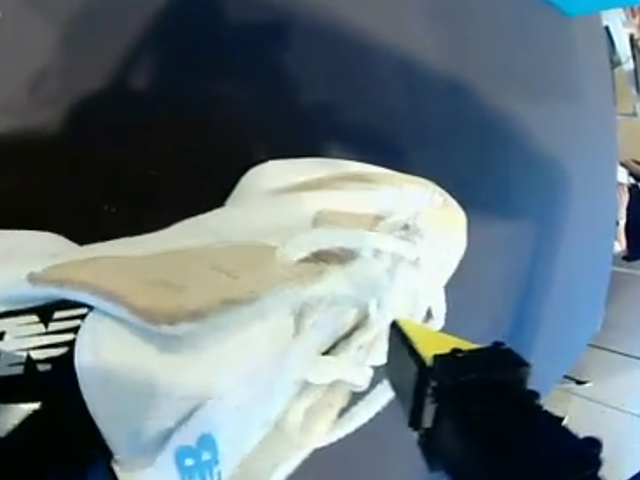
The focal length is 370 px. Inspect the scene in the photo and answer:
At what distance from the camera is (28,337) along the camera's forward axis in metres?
0.106

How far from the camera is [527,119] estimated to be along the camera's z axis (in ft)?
1.081

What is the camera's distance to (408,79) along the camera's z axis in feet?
0.755

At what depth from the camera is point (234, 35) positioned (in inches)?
6.43

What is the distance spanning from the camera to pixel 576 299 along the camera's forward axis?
1.740 ft

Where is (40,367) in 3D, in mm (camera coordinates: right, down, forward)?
(-110, 57, 111)

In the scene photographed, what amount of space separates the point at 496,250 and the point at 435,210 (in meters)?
0.189

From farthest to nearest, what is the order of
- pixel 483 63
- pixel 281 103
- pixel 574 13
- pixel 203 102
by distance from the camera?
pixel 574 13, pixel 483 63, pixel 281 103, pixel 203 102

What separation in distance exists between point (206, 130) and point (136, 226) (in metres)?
0.058

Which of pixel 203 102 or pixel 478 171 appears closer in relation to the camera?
pixel 203 102

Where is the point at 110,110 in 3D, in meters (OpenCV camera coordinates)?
(-0.095, -0.057, 0.140)

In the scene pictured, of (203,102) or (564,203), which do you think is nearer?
(203,102)

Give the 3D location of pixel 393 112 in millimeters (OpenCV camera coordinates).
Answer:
(49, -82, 227)

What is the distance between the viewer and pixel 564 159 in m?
0.403

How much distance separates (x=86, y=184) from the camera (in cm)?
14.2

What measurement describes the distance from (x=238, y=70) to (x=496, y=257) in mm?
285

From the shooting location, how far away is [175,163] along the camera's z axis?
0.163 m

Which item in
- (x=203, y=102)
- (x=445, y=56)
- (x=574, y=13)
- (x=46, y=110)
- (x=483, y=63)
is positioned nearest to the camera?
(x=46, y=110)

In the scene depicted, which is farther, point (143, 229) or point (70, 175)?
point (143, 229)

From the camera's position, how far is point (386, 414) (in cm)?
28.4

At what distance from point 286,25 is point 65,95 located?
0.123 meters

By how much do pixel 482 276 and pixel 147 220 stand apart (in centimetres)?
28.5

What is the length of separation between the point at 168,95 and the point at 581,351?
35.20 inches
